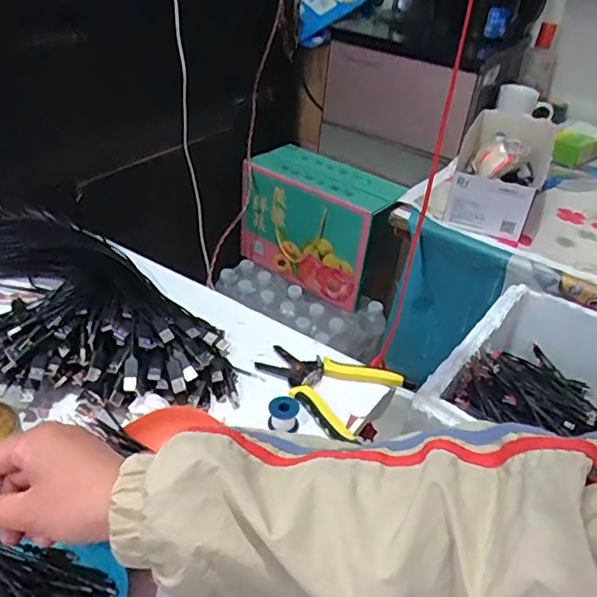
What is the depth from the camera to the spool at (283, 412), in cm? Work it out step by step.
Edges: (283, 396), (283, 432)
Real span across the line of sight: about 3.6 cm
Apparent span = 432 - 396 = 36 px
Focal length: about 580 px
Distance from the camera = focal length * real span / apparent span = 580 * 3.6 / 36 = 58.0 cm
